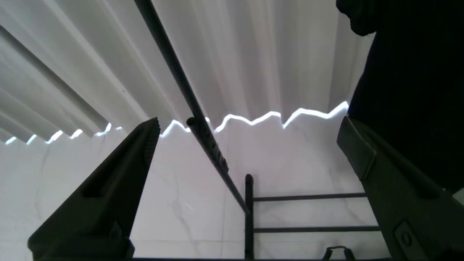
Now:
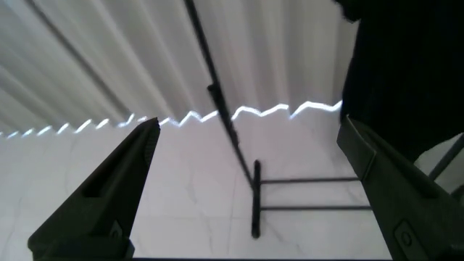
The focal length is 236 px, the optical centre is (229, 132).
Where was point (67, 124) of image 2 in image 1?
[36, 135]
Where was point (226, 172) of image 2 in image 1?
[215, 188]
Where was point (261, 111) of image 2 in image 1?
[251, 119]
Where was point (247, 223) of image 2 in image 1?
[240, 247]
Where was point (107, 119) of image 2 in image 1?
[81, 130]
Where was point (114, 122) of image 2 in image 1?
[89, 131]
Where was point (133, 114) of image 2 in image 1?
[110, 123]
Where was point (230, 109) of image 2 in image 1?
[218, 117]
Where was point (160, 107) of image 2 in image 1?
[138, 117]
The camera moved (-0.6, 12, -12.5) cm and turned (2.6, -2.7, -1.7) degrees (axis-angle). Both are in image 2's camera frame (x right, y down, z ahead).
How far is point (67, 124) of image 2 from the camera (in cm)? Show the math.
Match in image 1: (36, 135)
Lens distortion: small
Corrected for the turn = (36, 135) rotated by (-2.6, 2.7, 1.7) degrees = (54, 140)
Disparity in y = 140 - 124 = 16 px
Pixels from centre = 140 - 132 = 8 px
Depth = (focal length * move down - pixels from centre * move ahead) / disparity = (236 * 12 - 8 * (-12.5)) / 16 = (2832 - (-100)) / 16 = 2932 / 16 = 183.2 cm
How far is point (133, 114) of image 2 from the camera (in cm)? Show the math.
Match in image 1: (110, 123)
Lens distortion: small
Corrected for the turn = (110, 123) rotated by (-2.6, 2.7, 1.7) degrees = (124, 131)
Disparity in y = 131 - 114 = 17 px
Pixels from centre = 131 - 132 = -1 px
Depth = (focal length * move down - pixels from centre * move ahead) / disparity = (236 * 12 - (-1) * (-12.5)) / 17 = (2832 - 12.5) / 17 = 2819.5 / 17 = 165.9 cm
